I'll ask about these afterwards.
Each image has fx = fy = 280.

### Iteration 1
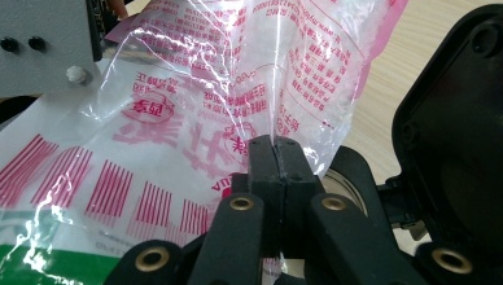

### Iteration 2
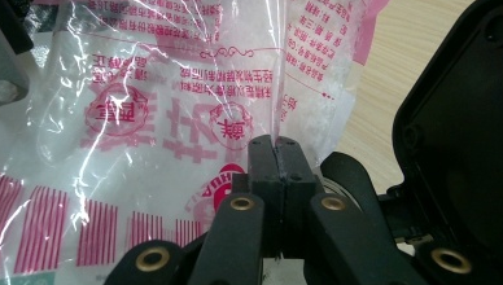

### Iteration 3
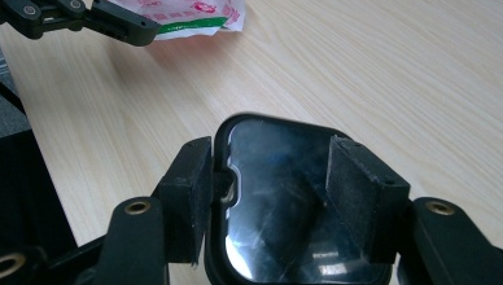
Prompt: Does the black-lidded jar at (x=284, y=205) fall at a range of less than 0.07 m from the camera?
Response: no

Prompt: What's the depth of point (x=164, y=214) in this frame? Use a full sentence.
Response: The scene depth at point (x=164, y=214) is 0.072 m.

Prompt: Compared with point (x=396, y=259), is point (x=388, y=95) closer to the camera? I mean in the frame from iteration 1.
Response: no

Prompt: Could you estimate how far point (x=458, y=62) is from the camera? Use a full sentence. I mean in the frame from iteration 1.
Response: The depth of point (x=458, y=62) is 0.099 m.

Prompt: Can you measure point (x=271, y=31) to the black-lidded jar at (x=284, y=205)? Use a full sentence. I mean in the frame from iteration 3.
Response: A straight line from point (x=271, y=31) to the black-lidded jar at (x=284, y=205) would be 0.264 m long.

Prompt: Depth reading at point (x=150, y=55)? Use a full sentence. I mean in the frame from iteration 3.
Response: Point (x=150, y=55) has a depth from the camera of 0.286 m.

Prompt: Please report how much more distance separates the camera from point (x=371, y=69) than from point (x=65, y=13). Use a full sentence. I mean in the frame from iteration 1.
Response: Along the optical axis, point (x=371, y=69) is offset behind point (x=65, y=13) by 0.199 m.

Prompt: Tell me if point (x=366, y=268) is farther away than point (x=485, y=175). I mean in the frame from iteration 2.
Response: no

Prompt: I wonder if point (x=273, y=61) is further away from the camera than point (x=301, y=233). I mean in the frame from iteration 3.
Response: yes

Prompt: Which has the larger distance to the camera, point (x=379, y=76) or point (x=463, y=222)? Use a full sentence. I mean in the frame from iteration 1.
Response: In terms of distance to the camera, between point (x=379, y=76) and point (x=463, y=222) the larger belongs to point (x=379, y=76).

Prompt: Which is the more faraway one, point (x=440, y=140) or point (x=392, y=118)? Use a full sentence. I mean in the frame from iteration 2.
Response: From the camera's viewpoint, the farther of point (x=440, y=140) and point (x=392, y=118) is point (x=392, y=118).

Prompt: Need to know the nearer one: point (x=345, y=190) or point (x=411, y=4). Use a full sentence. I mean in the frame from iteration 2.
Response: Looking at point (x=345, y=190) and point (x=411, y=4), what sits nearer the lens is point (x=345, y=190).

